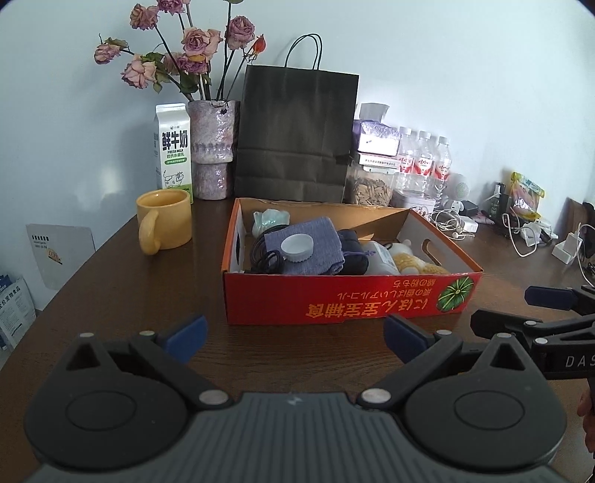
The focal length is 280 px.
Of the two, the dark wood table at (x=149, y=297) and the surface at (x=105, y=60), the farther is the surface at (x=105, y=60).
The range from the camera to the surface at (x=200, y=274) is 37.7 cm.
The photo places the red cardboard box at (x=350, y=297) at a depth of 29.2 cm.
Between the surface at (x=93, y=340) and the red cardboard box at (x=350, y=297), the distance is 25.4 cm.
